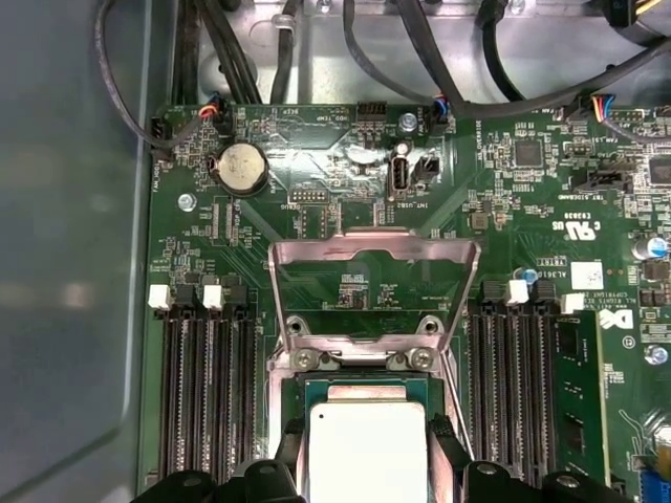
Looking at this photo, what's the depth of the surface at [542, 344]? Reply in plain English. The photo places the surface at [542, 344] at a depth of 16.5 cm.
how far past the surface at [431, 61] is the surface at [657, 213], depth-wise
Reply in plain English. From the camera, the surface at [657, 213] is more distant than the surface at [431, 61] by 3.8 cm.
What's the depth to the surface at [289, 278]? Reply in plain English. Judging by eye, the surface at [289, 278] is 17.3 cm from the camera.
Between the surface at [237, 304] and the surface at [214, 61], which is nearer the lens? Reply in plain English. Depth-wise, of the surface at [214, 61] and the surface at [237, 304], the nearer is the surface at [237, 304].
